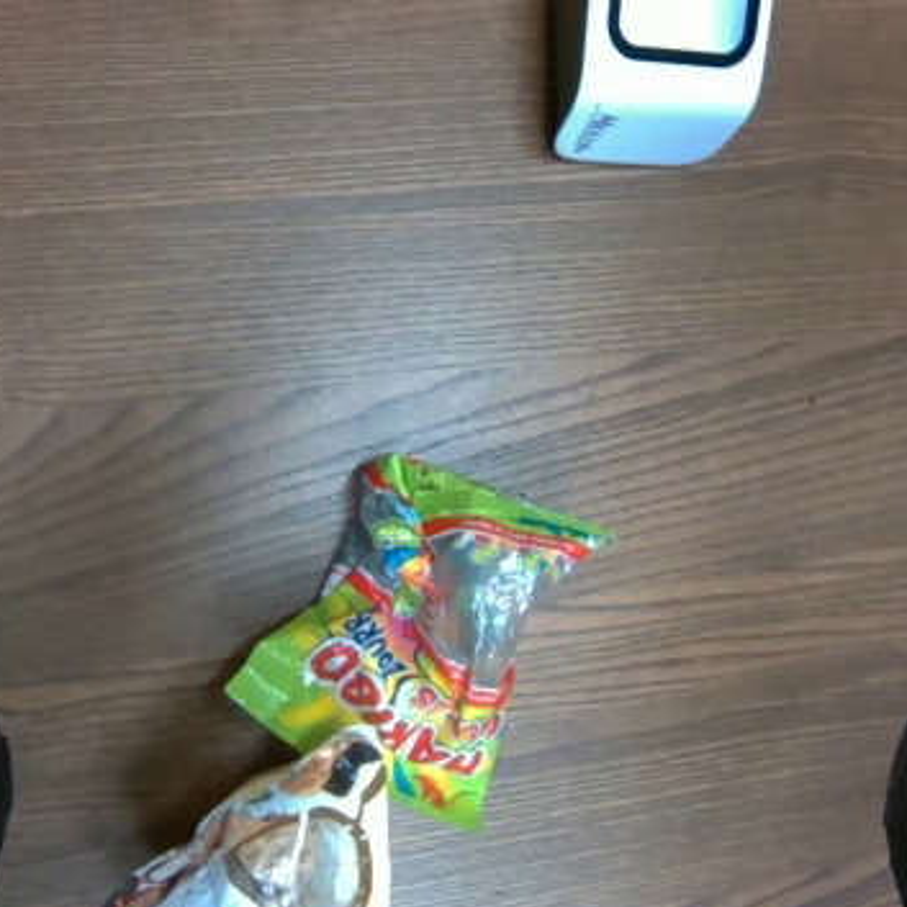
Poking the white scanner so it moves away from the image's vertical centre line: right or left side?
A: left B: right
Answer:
A: left
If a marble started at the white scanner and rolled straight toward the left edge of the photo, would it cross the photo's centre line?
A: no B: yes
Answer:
B: yes
